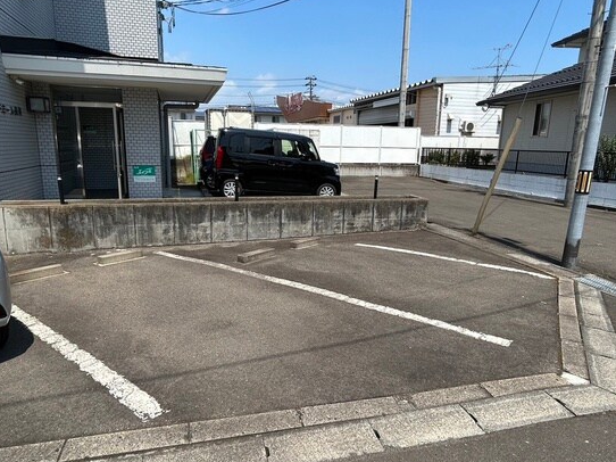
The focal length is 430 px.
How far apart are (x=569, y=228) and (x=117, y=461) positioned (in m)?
6.41

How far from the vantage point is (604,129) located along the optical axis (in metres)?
15.6

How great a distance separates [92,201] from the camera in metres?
6.89

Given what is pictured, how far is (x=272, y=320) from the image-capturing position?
13.8ft

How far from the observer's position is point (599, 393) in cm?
317

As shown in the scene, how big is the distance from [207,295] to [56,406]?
2.17 meters

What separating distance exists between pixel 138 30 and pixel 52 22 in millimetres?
2077

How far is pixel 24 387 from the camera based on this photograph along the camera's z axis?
2.97 m

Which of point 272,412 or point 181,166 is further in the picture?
point 181,166

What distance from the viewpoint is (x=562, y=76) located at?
18279mm

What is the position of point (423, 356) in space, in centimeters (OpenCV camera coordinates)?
(96, 105, 358)

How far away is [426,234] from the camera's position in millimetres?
8523

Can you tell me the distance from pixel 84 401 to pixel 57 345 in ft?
3.26

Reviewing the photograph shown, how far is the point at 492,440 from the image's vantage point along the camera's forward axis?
2622 mm

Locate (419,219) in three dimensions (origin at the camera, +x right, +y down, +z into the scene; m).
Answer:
(2.34, -0.25, 8.94)

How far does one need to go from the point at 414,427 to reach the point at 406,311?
1.87 metres

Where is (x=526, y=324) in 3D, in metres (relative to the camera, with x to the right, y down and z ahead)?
(2.20, 0.94, 4.33)

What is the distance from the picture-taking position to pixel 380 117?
107 feet

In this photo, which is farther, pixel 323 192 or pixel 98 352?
pixel 323 192

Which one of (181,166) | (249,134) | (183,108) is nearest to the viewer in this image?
(249,134)

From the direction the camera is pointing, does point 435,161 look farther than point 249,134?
Yes

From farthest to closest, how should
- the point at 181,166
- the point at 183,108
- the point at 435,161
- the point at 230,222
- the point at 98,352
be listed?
the point at 435,161
the point at 181,166
the point at 183,108
the point at 230,222
the point at 98,352

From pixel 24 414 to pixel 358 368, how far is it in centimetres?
232
